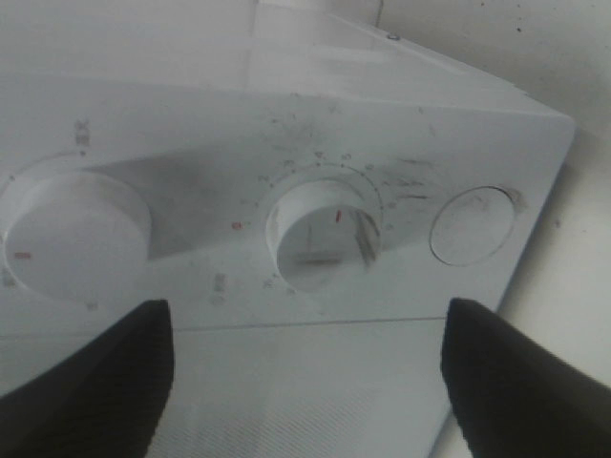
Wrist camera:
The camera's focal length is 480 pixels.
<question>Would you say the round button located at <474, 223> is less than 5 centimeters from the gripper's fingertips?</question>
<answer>No</answer>
